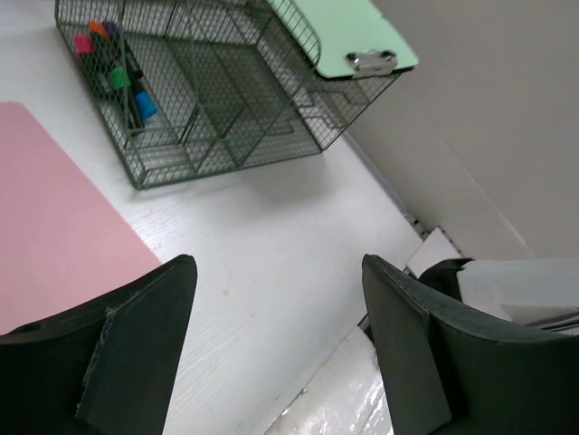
Question: Gripper's leading side when heading for the metal clip, camera view: right or left?
Answer: right

Question: Which edge of the photo, right or left, is the pink clipboard @ (71, 249) farther from?
Answer: right

Question: Which side, right or left, should the arm veer to avoid clipping the pink clipboard @ (71, 249)?
Answer: right

